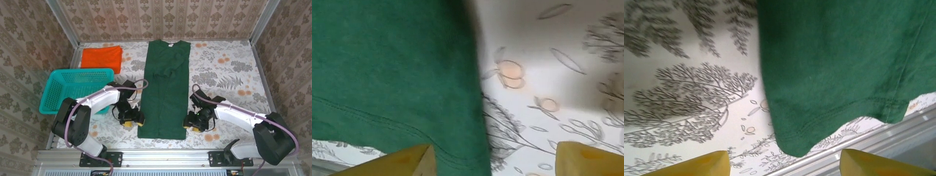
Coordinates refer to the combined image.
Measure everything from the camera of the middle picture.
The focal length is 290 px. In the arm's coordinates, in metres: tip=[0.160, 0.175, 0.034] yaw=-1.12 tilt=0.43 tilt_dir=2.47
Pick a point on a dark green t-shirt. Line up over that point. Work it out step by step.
Dark green t-shirt: pixel (350, 17)
Spot straight below the gripper: (520, 100)
Gap right in the image ~ -0.069 m
Gap up in the image ~ 0.028 m
Image right, in the arm's axes = (cos(yaw), sin(yaw)) = (cos(-1.12), sin(-1.12)) = (0.436, -0.900)
Image up, in the arm's axes = (-sin(yaw), cos(yaw)) = (0.900, 0.436)
Move = gap right * image right + gap up * image up = -0.069 * (0.436, -0.900) + 0.028 * (0.900, 0.436) = (-0.005, 0.074) m
New position = tip + move = (0.160, 0.175) + (-0.005, 0.074) = (0.155, 0.249) m
Distance to move = sqrt((-0.005)**2 + 0.074**2) = 0.074 m
Lined up already (within 0.02 m)? 0.074 >= 0.02, so no
